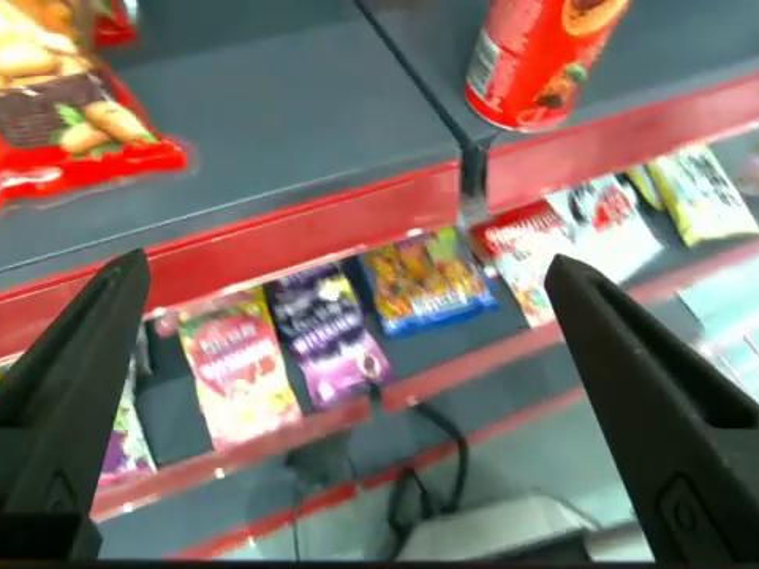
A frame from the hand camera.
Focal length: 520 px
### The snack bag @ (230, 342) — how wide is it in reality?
roughly 10.9 centimetres

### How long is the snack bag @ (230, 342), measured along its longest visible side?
Probably 15.8 centimetres.

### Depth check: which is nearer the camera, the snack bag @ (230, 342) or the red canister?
Pretty sure it's the red canister.

